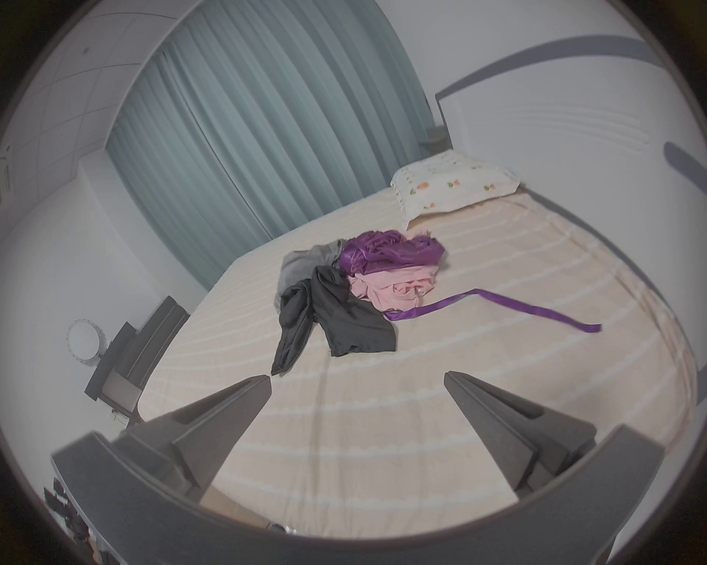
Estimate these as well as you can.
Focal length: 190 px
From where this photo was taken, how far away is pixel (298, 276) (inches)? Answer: Roughly 22.7 in from the viewpoint.
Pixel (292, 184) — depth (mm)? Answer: 1470 mm from the camera.
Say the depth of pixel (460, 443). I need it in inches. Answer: It's about 7.2 in away.
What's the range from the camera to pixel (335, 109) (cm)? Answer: Somewhere near 108.1 cm.
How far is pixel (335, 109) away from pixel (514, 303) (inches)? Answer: My estimate is 62.0 in.
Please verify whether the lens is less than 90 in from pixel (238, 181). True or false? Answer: true
